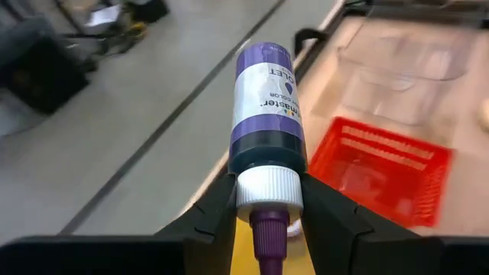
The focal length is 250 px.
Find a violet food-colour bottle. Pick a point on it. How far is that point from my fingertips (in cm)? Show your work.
Where the fingertips would meet: at (269, 183), depth ≈ 11.0 cm
Violet food-colour bottle: at (267, 148), depth ≈ 9.8 cm
Ahead = object depth − fingertip depth = 9.8 − 11.0 = -1.2 cm
Right of the fingertips ≈ -0.2 cm
Down from the fingertips ≈ -1.6 cm
Total distance = √(ahead² + right² + down²) = √((-1.2)² + (-0.2)² + (-1.6)²) = 2.0 cm
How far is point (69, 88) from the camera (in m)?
2.125
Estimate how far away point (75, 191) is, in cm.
154.6
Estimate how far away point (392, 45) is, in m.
0.524
